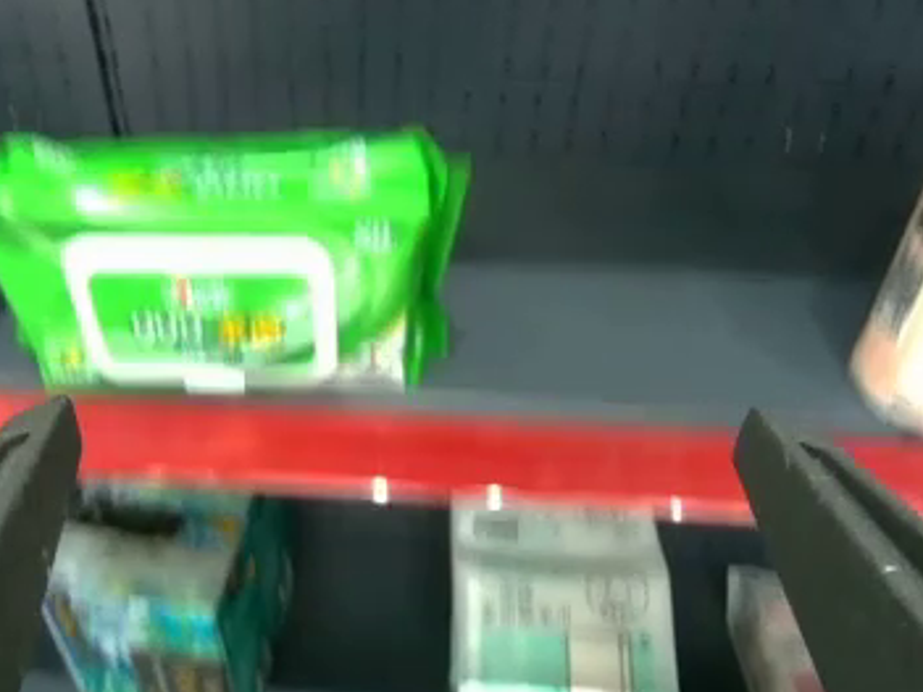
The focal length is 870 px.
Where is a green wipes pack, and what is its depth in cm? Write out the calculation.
Location: (219, 264)
Edge pixels: (203, 138), (205, 388)
Apparent size = sqrt((205 - 203)^2 + (388 - 138)^2) = 250 px
Actual size: about 11.0 cm
Distance = focal length * actual size / apparent size = 870 * 11.0 / 250 = 38.3 cm
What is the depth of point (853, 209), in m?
0.55
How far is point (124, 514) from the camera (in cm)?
62.3
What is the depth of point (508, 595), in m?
0.70
